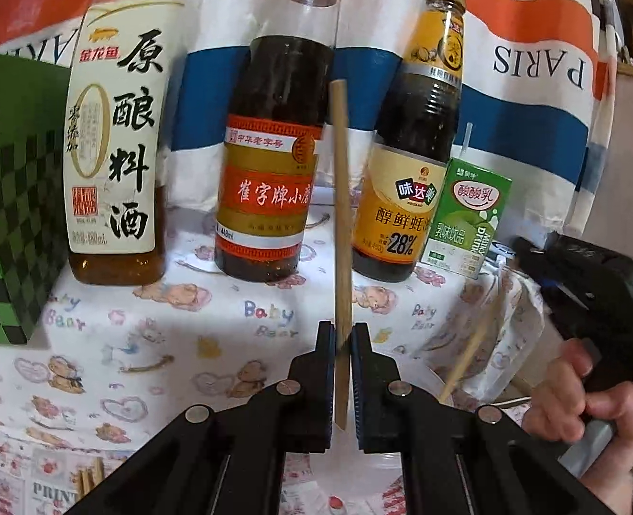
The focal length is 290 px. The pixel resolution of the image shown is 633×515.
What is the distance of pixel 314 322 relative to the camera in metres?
0.18

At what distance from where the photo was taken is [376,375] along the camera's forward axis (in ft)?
0.28

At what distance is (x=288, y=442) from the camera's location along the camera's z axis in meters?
0.07

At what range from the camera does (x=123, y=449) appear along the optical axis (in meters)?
0.16

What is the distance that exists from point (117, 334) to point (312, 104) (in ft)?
0.56

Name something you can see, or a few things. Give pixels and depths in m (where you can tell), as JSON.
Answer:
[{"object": "orange-red label", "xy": [271, 165], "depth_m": 0.156}, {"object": "yellow label", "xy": [408, 160], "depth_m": 0.184}, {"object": "thin pale wooden chopstick", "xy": [341, 203]}, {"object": "small green milk-drink carton", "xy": [472, 218], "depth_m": 0.247}, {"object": "cream label", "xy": [118, 151], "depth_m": 0.117}, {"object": "baby-bear print tablecloth", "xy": [149, 352], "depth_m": 0.143}]

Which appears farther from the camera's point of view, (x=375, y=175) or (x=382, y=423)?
(x=375, y=175)

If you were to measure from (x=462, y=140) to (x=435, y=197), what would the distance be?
0.337ft

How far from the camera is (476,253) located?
0.25 meters

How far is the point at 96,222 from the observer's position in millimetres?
127

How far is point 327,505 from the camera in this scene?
0.17 metres

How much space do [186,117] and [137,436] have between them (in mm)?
232

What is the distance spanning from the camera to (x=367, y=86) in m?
0.18

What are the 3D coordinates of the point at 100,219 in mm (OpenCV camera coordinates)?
(-118, -20, 127)

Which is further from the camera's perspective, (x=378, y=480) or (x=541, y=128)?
(x=541, y=128)

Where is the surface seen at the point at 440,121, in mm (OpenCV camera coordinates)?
(84, -94, 174)

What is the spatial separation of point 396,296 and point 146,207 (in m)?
0.18

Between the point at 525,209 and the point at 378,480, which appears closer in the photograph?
the point at 378,480
